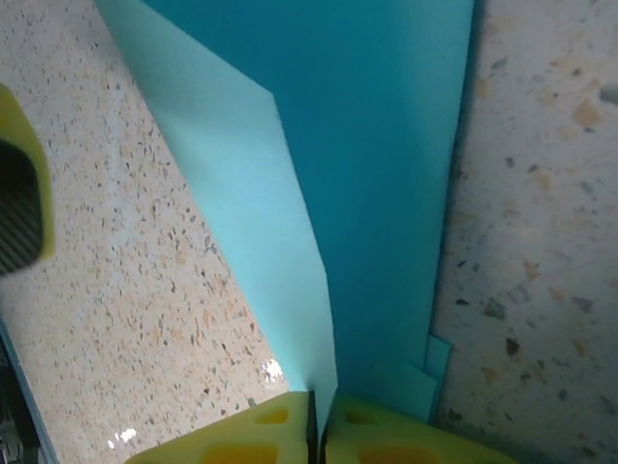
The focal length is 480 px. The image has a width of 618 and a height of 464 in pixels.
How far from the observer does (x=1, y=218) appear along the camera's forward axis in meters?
0.064

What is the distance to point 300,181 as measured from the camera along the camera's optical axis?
8.0cm

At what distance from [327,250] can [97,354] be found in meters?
0.169

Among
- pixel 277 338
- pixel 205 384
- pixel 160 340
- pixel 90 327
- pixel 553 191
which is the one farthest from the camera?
pixel 90 327

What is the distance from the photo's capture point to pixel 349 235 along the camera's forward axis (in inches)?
3.07

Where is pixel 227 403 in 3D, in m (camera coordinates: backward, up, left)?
(-0.129, -0.047, 0.022)

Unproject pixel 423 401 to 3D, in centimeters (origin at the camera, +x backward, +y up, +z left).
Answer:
(-7.9, -2.8, -1.9)

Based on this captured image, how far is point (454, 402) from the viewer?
76mm

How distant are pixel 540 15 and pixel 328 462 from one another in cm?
6.5

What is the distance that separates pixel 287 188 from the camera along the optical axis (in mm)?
82

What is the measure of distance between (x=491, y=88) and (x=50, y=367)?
297 mm

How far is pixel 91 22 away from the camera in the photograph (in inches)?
6.81

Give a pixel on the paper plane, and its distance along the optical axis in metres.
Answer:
[381,186], 0.074 metres

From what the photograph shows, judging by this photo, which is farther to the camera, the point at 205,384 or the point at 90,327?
the point at 90,327

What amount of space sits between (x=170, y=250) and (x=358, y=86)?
3.60 inches

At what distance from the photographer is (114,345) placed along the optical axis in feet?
0.628

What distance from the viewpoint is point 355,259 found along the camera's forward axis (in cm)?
7.8

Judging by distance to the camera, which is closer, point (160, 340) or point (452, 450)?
point (452, 450)
